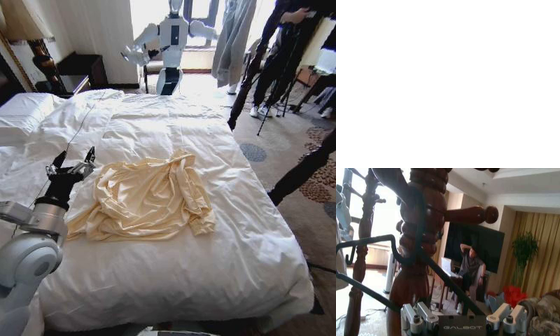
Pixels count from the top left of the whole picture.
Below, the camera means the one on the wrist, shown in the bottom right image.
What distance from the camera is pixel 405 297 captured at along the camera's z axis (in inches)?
10.42

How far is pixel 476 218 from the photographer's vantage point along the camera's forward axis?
303 mm

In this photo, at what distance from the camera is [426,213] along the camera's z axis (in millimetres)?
255

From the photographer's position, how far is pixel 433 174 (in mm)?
257

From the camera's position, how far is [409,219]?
252 millimetres

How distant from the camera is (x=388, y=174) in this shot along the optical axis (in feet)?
0.60

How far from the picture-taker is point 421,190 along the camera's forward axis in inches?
10.03

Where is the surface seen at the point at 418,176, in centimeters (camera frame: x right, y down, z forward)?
(-5.4, -10.4, 25.5)

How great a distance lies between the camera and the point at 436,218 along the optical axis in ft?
0.87

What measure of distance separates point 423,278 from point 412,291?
28 mm

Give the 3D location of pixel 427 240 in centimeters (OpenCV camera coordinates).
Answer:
(-4.0, -1.6, 26.9)

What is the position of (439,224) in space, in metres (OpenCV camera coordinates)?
(-0.016, -0.040, 0.274)

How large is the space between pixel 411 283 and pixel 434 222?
0.10 m

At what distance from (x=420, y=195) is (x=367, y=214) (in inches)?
35.55

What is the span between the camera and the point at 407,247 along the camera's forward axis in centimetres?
26.3
